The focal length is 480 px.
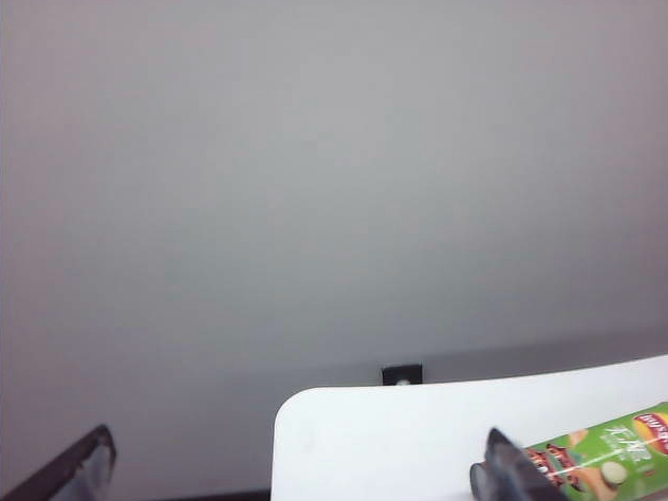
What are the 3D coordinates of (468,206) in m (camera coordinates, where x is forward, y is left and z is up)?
(0.868, -0.245, 0.080)

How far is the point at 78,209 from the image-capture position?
840mm

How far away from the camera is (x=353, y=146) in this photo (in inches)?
31.78

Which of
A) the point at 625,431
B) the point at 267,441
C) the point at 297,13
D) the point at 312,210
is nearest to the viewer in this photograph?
the point at 625,431

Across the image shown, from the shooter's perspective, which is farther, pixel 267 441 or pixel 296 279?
pixel 267 441

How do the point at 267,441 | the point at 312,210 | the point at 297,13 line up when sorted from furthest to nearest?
the point at 267,441 → the point at 312,210 → the point at 297,13

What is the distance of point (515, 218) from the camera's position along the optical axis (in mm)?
883

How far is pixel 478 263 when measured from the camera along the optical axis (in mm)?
924

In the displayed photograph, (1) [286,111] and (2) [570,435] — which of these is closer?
(2) [570,435]

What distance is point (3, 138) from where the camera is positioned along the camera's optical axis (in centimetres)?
77.8

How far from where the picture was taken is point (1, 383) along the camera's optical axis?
1013 millimetres

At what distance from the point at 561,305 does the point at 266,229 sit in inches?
24.31

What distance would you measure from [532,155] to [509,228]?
140 millimetres

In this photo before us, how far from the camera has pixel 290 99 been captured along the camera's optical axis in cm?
76.8

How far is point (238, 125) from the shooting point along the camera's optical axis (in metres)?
0.783

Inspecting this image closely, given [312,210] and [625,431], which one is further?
[312,210]

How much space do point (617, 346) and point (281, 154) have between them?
2.715 ft

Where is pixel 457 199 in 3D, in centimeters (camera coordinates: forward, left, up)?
(86.0, -22.2, 9.2)

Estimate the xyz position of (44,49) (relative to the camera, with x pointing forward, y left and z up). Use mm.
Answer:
(719, 427, 298)

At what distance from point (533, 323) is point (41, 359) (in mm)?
1012

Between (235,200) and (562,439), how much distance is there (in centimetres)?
61.7

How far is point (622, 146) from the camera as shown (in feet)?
2.720

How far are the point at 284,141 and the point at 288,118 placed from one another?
0.121 ft
